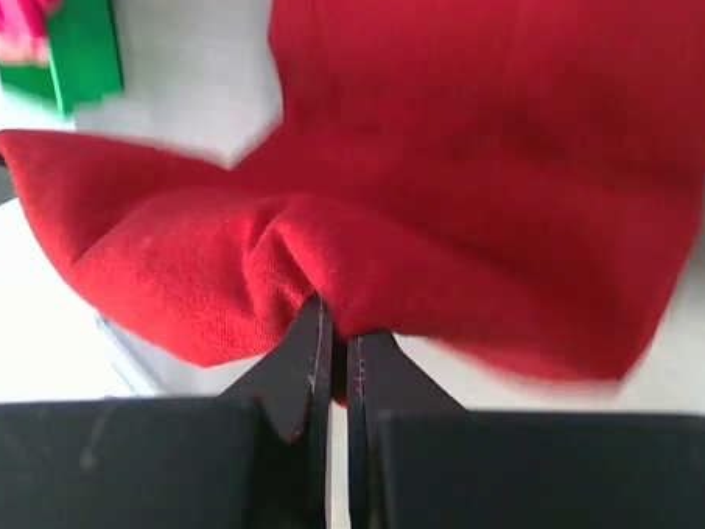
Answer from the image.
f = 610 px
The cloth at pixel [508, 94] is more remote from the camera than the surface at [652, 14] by 5.3 cm.
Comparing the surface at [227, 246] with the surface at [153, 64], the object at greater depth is the surface at [153, 64].
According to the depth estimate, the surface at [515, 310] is 16.9 cm from the camera.
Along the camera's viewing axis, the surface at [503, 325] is 16.5 cm out.
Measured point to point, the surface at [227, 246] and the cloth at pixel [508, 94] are 13.8 cm apart.
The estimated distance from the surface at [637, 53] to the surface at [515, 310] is 9.7 cm.
